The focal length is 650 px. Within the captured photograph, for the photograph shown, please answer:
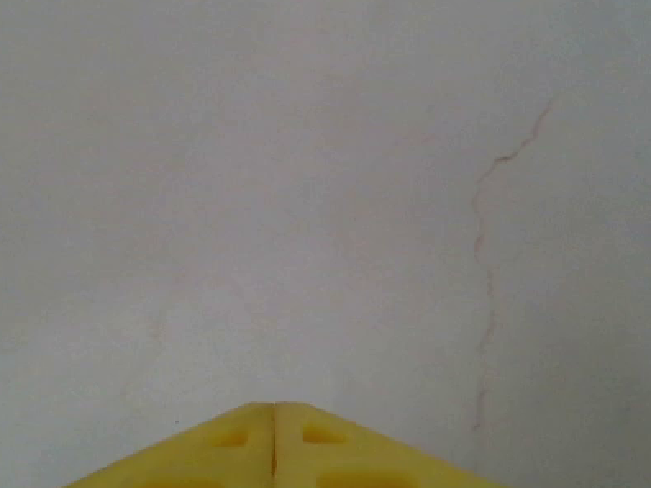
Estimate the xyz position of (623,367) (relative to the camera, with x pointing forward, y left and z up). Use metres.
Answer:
(0.261, -0.113, -0.047)

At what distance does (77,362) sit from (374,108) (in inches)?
5.80

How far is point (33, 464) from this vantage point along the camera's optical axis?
0.606 feet

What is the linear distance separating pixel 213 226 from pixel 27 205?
0.206 feet

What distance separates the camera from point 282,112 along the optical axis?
9.68 inches

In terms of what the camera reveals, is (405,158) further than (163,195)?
Yes

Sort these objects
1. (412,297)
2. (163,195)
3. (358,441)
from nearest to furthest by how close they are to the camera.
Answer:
(358,441) → (163,195) → (412,297)

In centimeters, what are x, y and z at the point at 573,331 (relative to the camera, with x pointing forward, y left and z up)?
(25.8, -9.4, -3.3)

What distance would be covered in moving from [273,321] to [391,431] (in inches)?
2.11

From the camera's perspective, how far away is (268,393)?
0.699ft

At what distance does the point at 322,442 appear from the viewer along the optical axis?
8.0 cm

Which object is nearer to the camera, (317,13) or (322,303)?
(322,303)

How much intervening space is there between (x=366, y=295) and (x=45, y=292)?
0.359 feet

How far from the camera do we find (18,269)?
198mm

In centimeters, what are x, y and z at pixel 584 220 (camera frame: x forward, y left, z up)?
(27.7, -10.6, 1.0)

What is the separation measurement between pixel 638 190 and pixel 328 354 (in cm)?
16.2

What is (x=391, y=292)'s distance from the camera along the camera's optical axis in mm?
238

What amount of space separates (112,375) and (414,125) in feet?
0.49

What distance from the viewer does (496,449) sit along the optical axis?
23.4cm

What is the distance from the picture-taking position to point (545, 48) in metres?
0.30

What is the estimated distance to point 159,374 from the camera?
20.4 cm

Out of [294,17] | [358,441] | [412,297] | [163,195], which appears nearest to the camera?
[358,441]

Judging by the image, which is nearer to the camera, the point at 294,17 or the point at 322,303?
the point at 322,303
